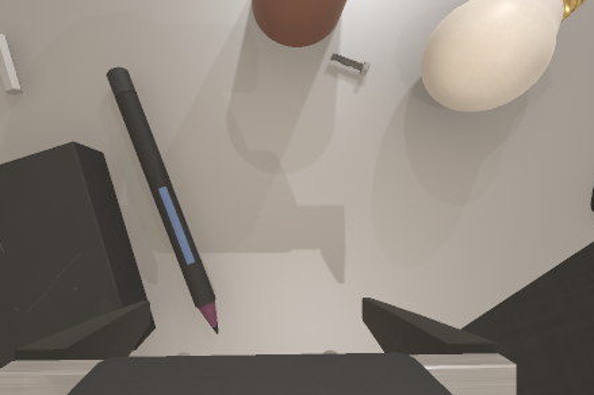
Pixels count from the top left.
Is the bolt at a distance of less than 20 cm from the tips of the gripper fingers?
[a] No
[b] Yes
[b]
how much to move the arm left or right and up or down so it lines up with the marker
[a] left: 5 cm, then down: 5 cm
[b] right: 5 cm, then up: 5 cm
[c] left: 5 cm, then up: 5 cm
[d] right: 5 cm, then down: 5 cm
[c]
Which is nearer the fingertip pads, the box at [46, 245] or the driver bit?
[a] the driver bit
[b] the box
[b]
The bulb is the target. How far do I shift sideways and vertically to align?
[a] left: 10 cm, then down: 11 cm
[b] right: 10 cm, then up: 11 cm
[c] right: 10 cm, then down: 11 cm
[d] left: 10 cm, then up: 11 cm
[b]
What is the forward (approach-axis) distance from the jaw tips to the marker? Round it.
2 cm
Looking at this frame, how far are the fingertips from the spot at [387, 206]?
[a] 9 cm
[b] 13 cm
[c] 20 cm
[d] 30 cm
[a]
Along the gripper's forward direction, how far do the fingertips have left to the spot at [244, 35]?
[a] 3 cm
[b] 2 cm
[a]
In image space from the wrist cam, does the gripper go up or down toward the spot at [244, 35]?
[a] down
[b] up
[b]
